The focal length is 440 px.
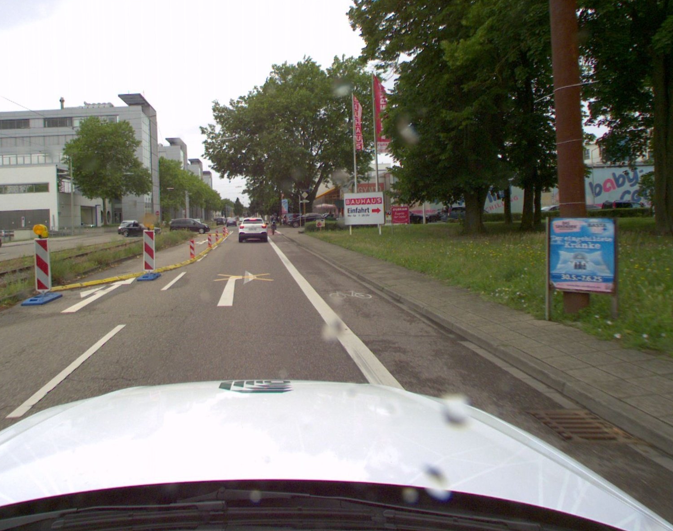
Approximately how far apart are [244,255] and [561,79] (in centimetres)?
1293

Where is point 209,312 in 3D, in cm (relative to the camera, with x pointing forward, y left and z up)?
(696, 208, -77)

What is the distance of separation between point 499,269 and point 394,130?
21.8 metres

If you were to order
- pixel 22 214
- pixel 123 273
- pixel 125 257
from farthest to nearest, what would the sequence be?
1. pixel 22 214
2. pixel 125 257
3. pixel 123 273

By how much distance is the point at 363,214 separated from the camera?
2848cm

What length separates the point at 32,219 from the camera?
57041 millimetres

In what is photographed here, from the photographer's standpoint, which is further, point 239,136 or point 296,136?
point 296,136

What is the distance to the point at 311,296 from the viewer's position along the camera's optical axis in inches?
331

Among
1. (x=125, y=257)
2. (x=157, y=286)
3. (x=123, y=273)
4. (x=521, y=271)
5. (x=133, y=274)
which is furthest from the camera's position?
(x=125, y=257)

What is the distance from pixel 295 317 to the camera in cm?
670

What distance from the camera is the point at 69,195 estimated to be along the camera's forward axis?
202 feet

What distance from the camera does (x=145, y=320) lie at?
6.43 m

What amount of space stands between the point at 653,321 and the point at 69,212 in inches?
2868

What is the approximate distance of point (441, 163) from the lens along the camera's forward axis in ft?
70.3

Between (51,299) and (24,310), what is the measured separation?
0.68 m

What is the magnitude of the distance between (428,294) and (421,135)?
52.5 feet

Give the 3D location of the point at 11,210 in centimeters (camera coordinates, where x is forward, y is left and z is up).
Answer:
(5637, 4817, 765)

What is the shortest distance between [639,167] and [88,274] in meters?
20.4

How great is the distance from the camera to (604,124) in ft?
62.9

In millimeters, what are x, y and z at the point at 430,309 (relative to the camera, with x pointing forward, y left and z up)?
(7109, -1328, -630)

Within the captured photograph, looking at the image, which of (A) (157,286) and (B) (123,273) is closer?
(A) (157,286)

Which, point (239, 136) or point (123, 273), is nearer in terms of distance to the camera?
point (123, 273)

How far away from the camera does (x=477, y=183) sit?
21.5 metres
